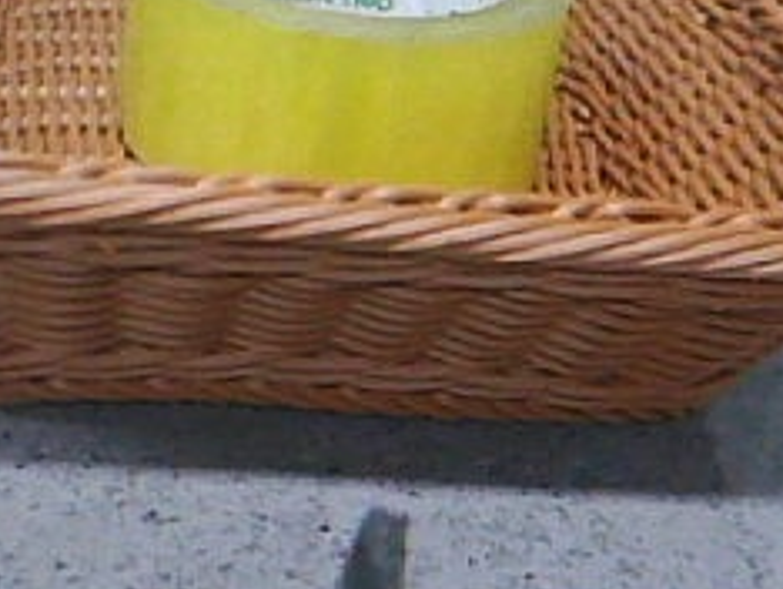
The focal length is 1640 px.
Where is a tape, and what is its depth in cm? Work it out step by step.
Location: (316, 35)
Edge pixels: (124, 21), (561, 49)
Span in the image = sqrt((561 - 124)**2 + (49 - 21)**2) = 438 px
Actual span ~ 10.5 cm
Depth = focal length * actual span / span in the image = 1640 * 10.5 / 438 = 39.3 cm
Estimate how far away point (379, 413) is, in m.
0.346
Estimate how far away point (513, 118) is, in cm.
39.2
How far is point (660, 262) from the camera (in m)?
0.292
